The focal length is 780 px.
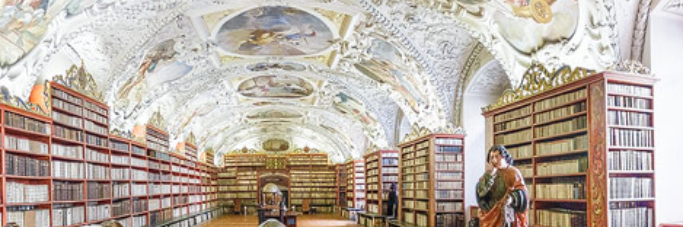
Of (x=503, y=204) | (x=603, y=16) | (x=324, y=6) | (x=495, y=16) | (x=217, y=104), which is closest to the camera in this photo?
(x=503, y=204)

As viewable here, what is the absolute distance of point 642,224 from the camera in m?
9.12

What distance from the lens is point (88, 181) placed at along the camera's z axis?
1320 centimetres

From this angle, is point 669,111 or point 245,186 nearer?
point 669,111

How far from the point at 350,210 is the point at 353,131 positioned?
4.33m

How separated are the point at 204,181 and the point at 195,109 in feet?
30.7

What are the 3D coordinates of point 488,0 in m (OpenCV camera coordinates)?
(2.00, -1.56, 10.82)

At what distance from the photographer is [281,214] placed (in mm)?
18940

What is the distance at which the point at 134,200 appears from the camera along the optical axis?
18024 mm

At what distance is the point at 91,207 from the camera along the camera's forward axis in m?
13.3

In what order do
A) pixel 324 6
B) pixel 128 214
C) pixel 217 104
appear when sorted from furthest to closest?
1. pixel 217 104
2. pixel 128 214
3. pixel 324 6

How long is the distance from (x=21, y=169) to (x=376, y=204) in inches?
731

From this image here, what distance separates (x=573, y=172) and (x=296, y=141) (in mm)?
31756

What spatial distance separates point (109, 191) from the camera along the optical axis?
588 inches

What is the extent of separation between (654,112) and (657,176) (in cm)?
72

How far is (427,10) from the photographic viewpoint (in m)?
12.5

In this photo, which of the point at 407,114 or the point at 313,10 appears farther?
the point at 407,114

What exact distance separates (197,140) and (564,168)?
22313mm

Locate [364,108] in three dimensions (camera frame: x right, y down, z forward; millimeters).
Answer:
(689, -168, 24264)

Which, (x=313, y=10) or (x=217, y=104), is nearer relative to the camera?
(x=313, y=10)

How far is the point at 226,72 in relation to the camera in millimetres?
19803

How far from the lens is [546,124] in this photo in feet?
34.5

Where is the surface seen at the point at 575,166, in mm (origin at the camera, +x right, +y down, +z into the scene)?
(2781, 627, 9607)
